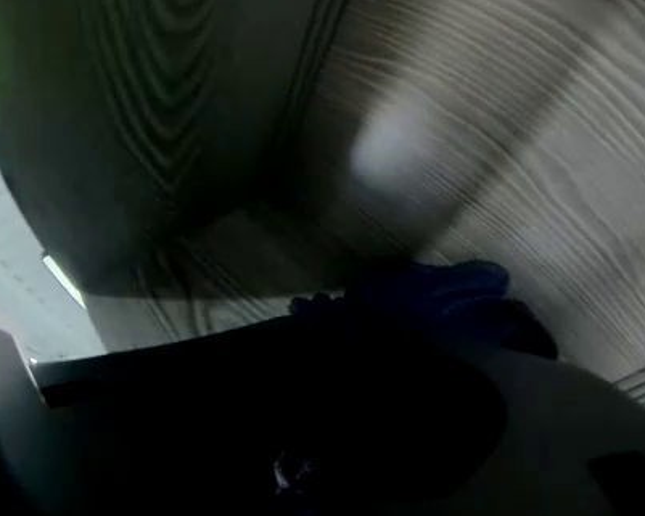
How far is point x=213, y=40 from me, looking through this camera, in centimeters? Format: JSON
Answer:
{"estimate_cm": 5.8}
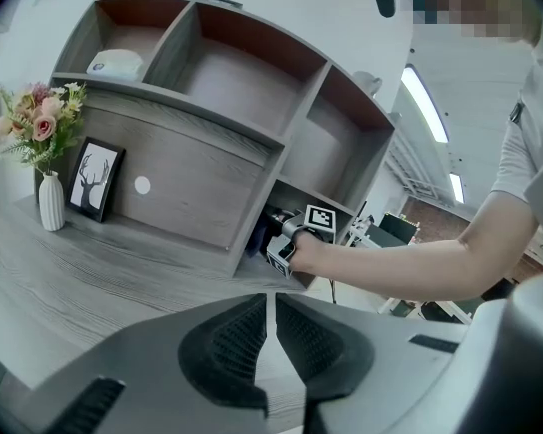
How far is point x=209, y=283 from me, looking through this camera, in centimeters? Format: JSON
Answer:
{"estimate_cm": 32.0}
